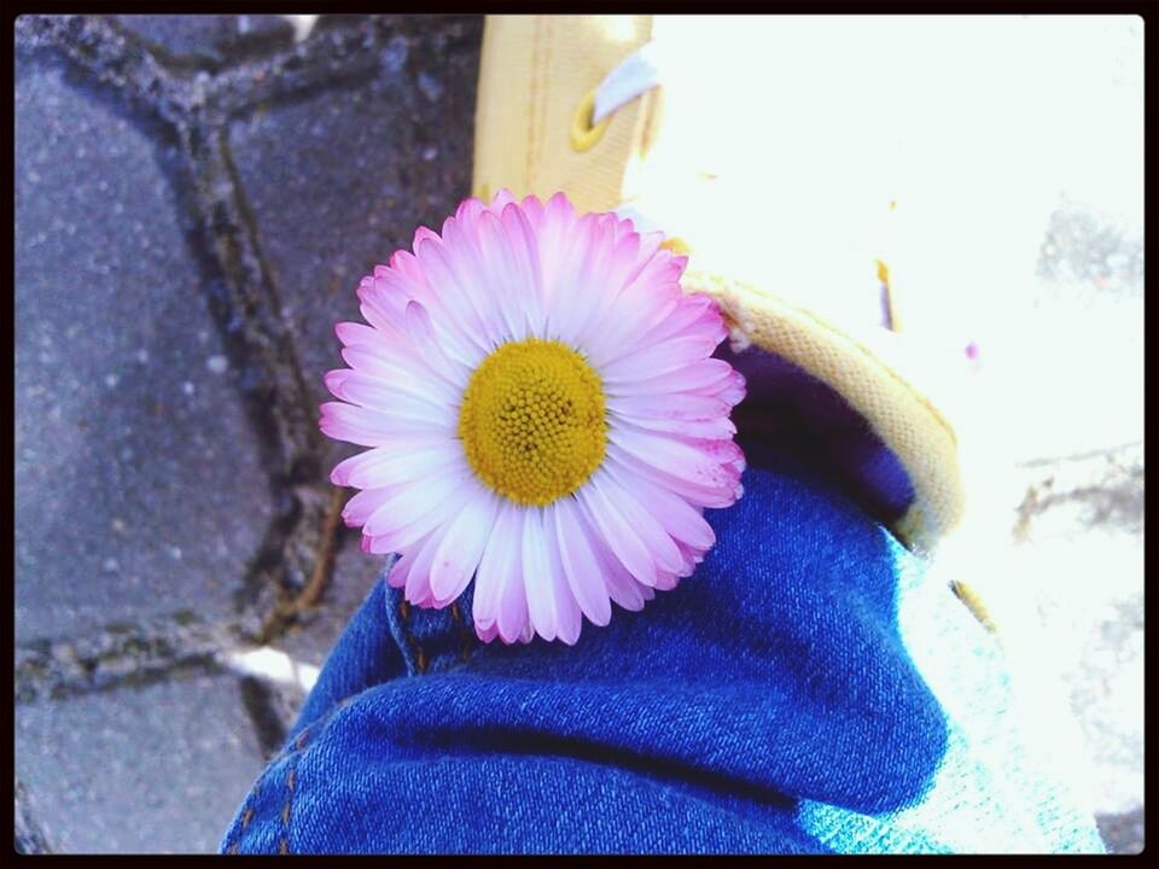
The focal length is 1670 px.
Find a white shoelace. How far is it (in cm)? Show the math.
Pixel: (629, 80)
Edges: (592, 117), (660, 47)
Apparent size = √((660 - 592)² + (117 - 47)²) = 98 px
True size ≈ 2.4 cm
Depth = focal length × true size / apparent size = 1670 × 2.4 / 98 = 40.9 cm
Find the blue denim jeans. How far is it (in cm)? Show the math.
Pixel: (680, 717)
Edges: (269, 765), (1006, 687)
Apparent size = √((1006 - 269)² + (765 - 687)²) = 741 px
True size ≈ 14.8 cm
Depth = focal length × true size / apparent size = 1670 × 14.8 / 741 = 33.4 cm
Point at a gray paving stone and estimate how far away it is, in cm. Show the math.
Pixel: (116, 379)
Edges: (53, 65), (145, 611)
Apparent size = √((145 - 53)² + (611 - 65)²) = 554 px
True size ≈ 15.7 cm
Depth = focal length × true size / apparent size = 1670 × 15.7 / 554 = 47.3 cm
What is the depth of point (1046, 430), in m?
0.484
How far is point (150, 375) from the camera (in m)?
0.474
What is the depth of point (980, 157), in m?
0.439
